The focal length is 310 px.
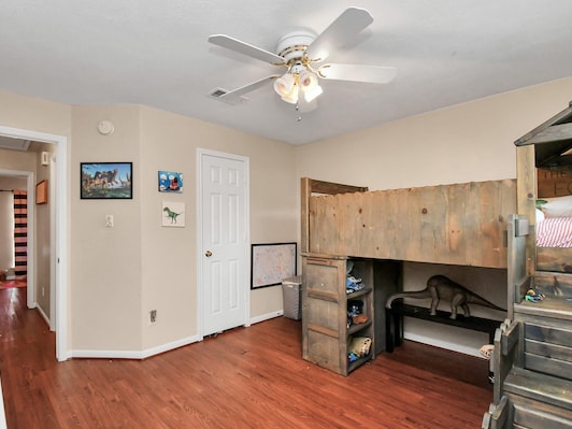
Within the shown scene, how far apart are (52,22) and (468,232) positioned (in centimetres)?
275

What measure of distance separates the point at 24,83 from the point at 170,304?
89.5 inches

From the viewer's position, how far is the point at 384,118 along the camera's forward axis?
3388 mm

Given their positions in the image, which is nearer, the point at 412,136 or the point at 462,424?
the point at 462,424

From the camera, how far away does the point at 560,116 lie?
1702mm

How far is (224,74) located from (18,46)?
1.29m

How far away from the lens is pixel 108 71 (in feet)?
7.25

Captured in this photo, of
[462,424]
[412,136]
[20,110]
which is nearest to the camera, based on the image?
[462,424]

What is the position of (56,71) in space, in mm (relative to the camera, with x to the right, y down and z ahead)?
(-1674, -1041, 2175)

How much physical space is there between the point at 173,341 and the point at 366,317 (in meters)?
1.93

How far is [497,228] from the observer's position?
198 cm

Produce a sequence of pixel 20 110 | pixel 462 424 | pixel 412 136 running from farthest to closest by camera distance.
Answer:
1. pixel 412 136
2. pixel 20 110
3. pixel 462 424

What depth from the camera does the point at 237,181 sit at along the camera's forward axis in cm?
377

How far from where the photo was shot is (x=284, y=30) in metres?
1.76

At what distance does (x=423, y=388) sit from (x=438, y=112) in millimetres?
2515

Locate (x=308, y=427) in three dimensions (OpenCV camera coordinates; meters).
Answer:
(0.14, 1.35, 1.95)

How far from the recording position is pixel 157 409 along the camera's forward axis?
208 centimetres

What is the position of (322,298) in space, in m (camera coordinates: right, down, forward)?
(0.31, 0.75, 2.77)

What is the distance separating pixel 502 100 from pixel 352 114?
127 centimetres

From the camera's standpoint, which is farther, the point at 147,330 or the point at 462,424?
the point at 147,330

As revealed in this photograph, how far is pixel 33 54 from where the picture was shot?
6.38ft

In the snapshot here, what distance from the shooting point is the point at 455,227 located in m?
2.12

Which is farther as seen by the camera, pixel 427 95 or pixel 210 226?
pixel 210 226
